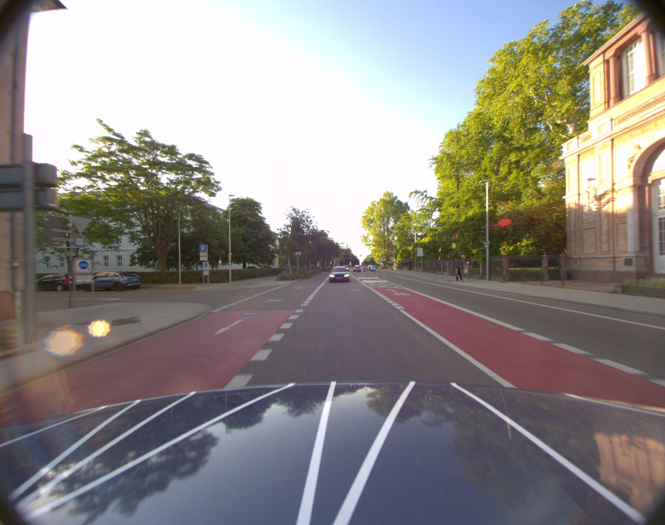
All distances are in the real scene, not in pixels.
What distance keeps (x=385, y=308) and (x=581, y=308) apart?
734 cm

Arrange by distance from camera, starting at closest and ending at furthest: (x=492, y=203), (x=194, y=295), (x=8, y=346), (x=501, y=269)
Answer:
(x=8, y=346) < (x=194, y=295) < (x=501, y=269) < (x=492, y=203)

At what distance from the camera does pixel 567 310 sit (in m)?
8.45

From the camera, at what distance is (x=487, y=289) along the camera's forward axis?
51.0ft

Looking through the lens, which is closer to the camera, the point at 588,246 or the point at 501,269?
the point at 588,246

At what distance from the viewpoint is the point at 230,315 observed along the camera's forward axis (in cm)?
826

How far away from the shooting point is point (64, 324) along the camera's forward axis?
292 inches

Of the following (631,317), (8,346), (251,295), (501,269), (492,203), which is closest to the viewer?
(8,346)

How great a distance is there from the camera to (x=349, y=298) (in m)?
11.9

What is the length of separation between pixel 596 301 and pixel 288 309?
12.7m

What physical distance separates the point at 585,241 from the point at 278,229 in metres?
30.6

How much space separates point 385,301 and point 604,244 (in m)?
16.7

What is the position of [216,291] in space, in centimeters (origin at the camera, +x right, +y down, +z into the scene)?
(-883, 200, 1766)

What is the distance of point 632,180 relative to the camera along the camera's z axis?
1365 cm

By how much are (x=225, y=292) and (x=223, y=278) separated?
6560 mm

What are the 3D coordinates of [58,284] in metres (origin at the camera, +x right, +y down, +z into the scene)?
(-22.64, 1.57, 19.19)

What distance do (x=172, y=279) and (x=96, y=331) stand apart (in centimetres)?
1798

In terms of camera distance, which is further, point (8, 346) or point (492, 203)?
point (492, 203)

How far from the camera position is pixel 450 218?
29194 mm

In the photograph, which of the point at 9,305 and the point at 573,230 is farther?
the point at 573,230

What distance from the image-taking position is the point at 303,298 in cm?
1195

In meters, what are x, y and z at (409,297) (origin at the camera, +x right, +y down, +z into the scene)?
(3.82, 1.65, 11.80)

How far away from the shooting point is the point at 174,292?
1776 centimetres
